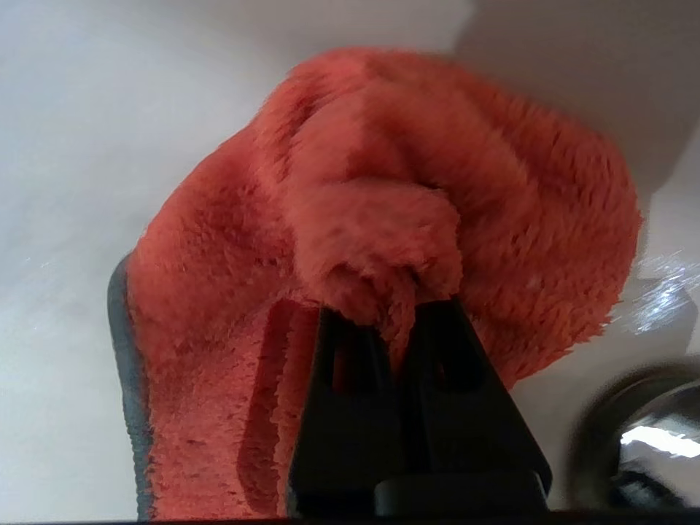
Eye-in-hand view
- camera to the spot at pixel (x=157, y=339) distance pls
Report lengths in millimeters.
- 122 mm from the camera.
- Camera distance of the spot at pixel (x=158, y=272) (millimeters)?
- Estimated at 116 mm.
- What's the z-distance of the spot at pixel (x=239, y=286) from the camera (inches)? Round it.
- Maybe 5 in.
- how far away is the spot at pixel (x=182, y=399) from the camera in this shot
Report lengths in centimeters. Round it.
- Its depth is about 12 cm.
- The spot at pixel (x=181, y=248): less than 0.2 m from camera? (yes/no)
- Yes.
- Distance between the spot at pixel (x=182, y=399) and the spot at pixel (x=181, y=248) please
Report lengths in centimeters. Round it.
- Around 4 cm.
